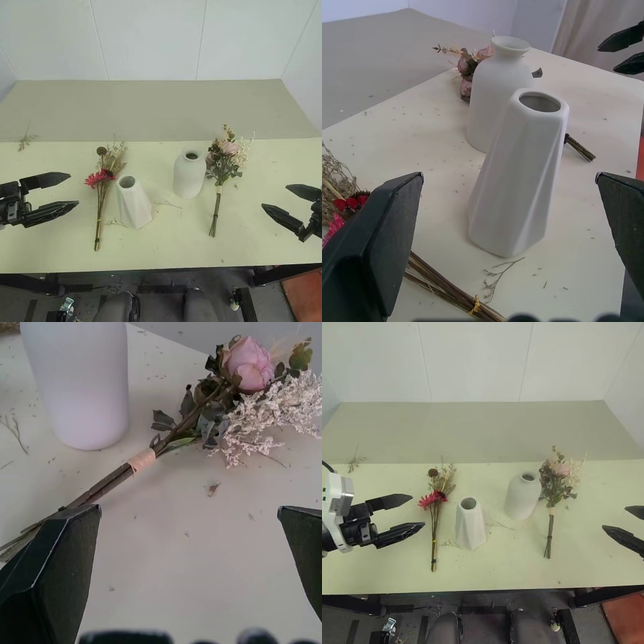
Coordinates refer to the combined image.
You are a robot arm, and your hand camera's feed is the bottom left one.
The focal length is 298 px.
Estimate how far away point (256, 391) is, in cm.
23.9
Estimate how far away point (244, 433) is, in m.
0.256
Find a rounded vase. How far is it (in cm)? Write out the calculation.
Pixel: (75, 373)
Edge pixels: (35, 378), (127, 378)
Size in the image = 127 - 35 = 92 px
True size ≈ 7.1 cm
Depth = focal length × true size / size in the image = 298 × 7.1 / 92 = 23.0 cm
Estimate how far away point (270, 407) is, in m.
0.234
